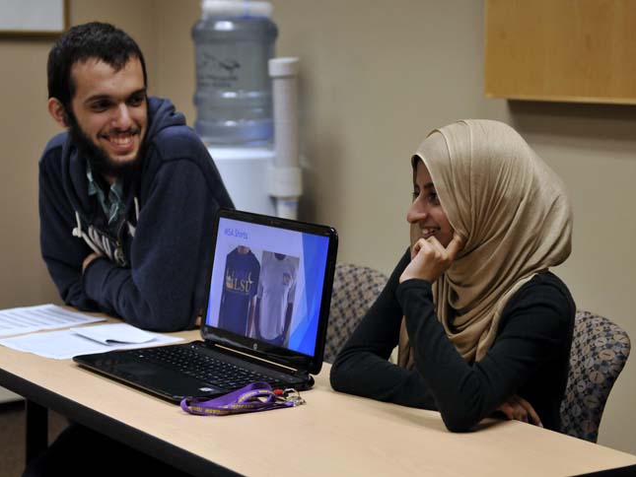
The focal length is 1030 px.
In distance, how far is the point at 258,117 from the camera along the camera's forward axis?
3.82 meters

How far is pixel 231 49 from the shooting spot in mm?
3813

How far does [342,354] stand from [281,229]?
29 cm

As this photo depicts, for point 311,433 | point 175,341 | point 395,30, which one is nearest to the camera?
point 311,433

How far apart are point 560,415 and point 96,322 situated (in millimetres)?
1223

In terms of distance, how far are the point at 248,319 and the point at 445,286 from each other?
452mm

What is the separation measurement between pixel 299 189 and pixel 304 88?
39 cm

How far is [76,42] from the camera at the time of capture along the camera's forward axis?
2587 millimetres

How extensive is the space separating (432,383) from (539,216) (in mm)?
360

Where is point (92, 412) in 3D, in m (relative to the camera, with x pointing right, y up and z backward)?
(-0.41, -0.32, -1.87)

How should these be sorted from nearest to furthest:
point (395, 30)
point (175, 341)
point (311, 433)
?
point (311, 433)
point (175, 341)
point (395, 30)

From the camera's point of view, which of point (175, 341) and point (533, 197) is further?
point (175, 341)

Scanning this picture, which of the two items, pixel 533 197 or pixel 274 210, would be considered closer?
pixel 533 197

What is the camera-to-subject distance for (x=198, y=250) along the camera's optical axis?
2592 millimetres

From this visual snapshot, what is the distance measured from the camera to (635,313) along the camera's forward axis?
8.49ft

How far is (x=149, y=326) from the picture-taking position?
8.34 ft

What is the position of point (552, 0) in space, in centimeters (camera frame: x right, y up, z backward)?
(61, 62, -265)

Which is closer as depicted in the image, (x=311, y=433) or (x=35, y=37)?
(x=311, y=433)

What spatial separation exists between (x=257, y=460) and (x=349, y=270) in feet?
3.63

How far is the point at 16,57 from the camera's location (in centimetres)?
410

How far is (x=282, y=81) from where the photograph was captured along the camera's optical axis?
11.5ft

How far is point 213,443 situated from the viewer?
1668mm

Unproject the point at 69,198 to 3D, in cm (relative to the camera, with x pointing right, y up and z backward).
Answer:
(-67, 11, -277)
